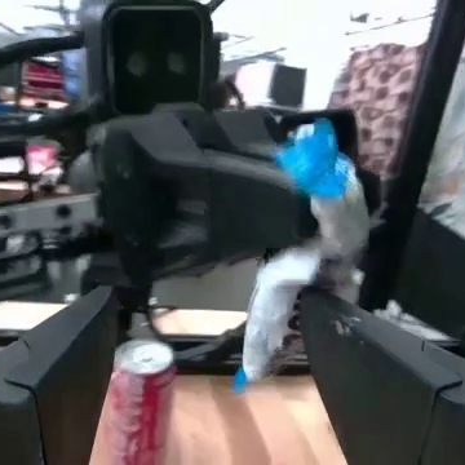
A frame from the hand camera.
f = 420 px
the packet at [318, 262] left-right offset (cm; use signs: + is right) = +2.7
